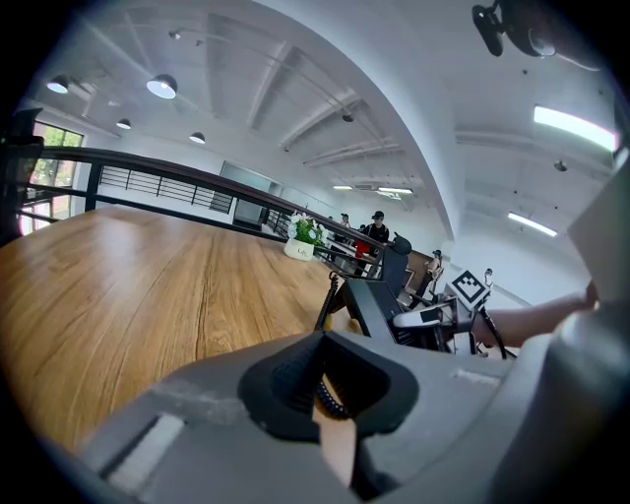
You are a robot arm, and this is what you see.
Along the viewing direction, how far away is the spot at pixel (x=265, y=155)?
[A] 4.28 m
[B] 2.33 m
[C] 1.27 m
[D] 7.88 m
A
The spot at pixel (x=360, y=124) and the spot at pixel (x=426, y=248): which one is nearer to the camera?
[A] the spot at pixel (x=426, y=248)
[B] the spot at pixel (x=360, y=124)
B
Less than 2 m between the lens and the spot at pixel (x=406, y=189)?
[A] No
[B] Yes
A
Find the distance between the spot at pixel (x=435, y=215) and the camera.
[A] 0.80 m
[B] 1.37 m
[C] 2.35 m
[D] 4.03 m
D
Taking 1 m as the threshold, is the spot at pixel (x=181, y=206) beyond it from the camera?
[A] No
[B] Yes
B
